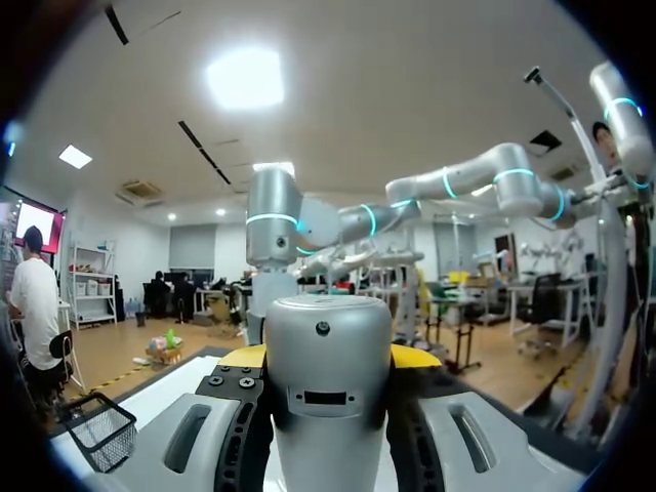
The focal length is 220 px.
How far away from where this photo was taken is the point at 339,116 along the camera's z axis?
1.973 m

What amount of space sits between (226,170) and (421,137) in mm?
2799

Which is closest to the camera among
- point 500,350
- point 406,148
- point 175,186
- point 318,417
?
point 318,417

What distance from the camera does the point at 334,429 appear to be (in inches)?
2.41

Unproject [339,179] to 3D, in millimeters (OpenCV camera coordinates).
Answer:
(108, -1237, 3498)

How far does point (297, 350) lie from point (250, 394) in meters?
0.025

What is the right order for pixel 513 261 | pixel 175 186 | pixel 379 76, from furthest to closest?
1. pixel 513 261
2. pixel 175 186
3. pixel 379 76

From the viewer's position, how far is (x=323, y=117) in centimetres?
198.5

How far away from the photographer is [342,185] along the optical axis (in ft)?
12.186

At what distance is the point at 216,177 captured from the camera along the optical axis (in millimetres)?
3004

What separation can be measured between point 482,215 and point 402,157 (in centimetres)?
293.6

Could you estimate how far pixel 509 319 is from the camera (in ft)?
9.941

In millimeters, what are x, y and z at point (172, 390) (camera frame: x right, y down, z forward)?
(-314, 267, 273)

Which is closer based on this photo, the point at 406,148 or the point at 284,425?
the point at 284,425

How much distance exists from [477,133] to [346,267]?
234.1cm

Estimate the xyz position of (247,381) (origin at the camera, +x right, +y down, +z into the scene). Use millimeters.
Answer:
(-32, 48, 67)

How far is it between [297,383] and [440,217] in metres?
5.069

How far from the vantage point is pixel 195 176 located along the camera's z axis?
284.0 centimetres

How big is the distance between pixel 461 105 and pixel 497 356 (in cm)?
276.2

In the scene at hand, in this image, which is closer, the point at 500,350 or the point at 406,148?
the point at 500,350

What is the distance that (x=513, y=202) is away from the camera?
380 mm

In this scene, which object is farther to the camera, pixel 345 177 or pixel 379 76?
pixel 345 177

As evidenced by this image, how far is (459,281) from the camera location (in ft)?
13.315
